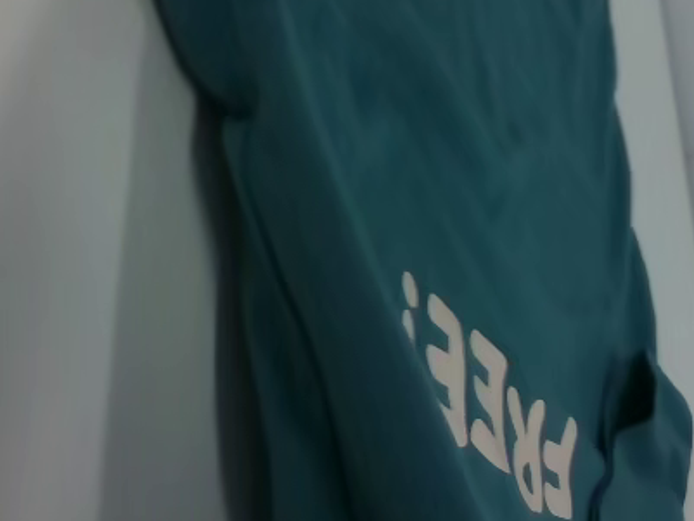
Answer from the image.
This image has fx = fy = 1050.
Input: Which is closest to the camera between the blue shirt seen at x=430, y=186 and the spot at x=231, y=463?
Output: spot at x=231, y=463
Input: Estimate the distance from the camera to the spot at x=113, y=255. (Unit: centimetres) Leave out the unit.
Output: 23.8
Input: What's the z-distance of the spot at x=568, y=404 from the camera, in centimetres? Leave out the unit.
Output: 50.5
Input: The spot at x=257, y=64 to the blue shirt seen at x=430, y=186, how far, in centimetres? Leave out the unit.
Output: 15.1
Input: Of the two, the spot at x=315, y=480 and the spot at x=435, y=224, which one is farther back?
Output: spot at x=435, y=224
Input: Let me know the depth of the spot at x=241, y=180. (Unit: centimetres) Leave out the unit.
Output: 26.6
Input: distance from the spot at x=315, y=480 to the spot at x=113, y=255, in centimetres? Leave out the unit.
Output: 7.6
